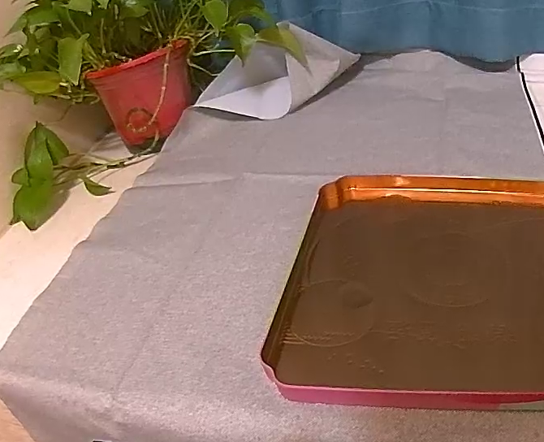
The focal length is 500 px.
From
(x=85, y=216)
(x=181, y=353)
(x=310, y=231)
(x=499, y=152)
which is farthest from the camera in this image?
(x=85, y=216)

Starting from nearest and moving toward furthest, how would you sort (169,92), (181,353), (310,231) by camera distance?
(181,353) < (310,231) < (169,92)

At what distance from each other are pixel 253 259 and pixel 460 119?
342 mm

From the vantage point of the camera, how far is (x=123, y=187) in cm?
63.7

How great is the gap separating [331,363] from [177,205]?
29.3 cm

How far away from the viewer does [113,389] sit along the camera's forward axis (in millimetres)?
349

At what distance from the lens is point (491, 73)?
723 mm

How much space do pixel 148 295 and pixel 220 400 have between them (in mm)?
146

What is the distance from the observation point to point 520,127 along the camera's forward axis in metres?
0.56

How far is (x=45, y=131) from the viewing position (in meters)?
0.65

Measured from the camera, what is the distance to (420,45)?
30.81 inches

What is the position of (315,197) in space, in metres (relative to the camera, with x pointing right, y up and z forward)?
(0.043, 0.024, 0.505)

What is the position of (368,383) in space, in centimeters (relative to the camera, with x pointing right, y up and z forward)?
(6.1, -10.4, 30.4)

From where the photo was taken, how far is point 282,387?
303 mm

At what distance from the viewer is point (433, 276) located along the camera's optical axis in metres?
0.37

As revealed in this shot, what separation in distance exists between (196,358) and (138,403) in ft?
0.18

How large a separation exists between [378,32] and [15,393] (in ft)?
2.34

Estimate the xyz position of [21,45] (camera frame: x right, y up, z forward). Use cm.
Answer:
(-34.1, 24.6, 58.9)

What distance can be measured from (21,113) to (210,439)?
0.55m

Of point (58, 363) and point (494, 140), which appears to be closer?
point (58, 363)

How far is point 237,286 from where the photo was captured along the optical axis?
1.356 ft

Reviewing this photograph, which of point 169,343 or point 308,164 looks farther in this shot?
point 308,164

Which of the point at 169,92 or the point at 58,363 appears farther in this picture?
the point at 169,92
